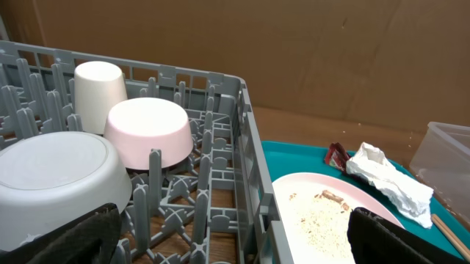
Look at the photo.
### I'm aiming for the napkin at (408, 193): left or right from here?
The answer is right.

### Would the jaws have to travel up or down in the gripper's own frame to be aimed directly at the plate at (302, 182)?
In the tool frame, pointing straight at the plate at (302, 182) requires the gripper to move down.

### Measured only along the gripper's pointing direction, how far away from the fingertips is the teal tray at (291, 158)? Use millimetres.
The teal tray at (291, 158): 305 millimetres.

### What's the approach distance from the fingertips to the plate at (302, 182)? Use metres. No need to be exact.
Looks like 0.21 metres.

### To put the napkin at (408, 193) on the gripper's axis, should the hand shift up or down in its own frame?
To aim directly at the napkin at (408, 193), the end effector must shift, in its own frame, down.

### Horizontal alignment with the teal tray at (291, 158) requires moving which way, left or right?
Right for the teal tray at (291, 158).

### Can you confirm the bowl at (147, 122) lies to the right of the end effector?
no

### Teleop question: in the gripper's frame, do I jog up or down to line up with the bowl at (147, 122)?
In the gripper's own frame, pointing straight at the bowl at (147, 122) requires the gripper to move down.

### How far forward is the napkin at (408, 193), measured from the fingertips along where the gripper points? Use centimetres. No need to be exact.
Approx. 21 centimetres.

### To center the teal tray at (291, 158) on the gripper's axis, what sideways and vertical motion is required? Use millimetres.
Shift 103 millimetres to the right and 164 millimetres down.

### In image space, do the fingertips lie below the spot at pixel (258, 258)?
No.

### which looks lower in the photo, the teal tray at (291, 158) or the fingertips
The fingertips are lower in the photo.

